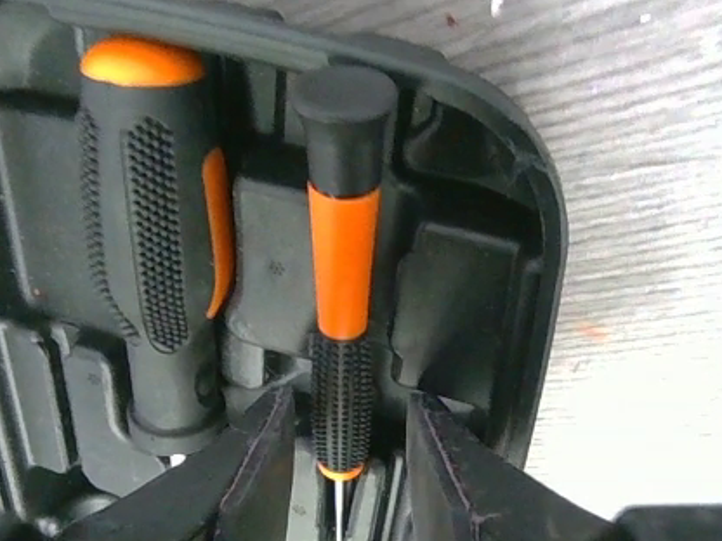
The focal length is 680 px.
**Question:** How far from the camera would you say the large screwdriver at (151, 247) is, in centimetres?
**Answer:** 13 centimeters

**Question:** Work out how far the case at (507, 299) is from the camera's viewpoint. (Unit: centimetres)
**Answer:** 12 centimeters

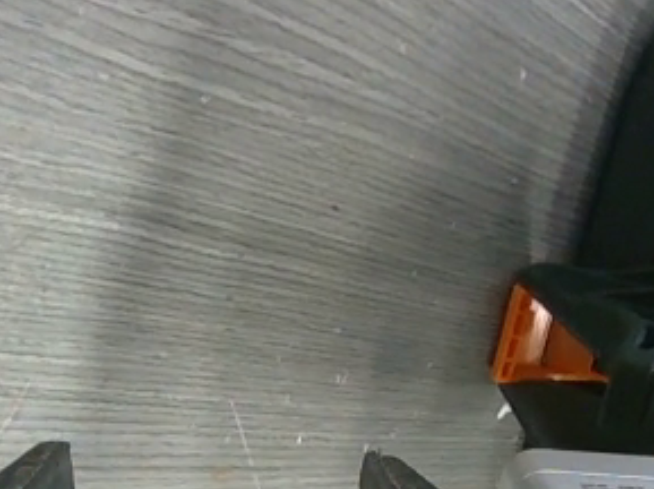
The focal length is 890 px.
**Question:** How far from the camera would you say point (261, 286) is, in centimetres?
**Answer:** 24 centimeters

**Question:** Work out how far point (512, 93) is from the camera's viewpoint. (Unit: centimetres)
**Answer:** 30 centimeters

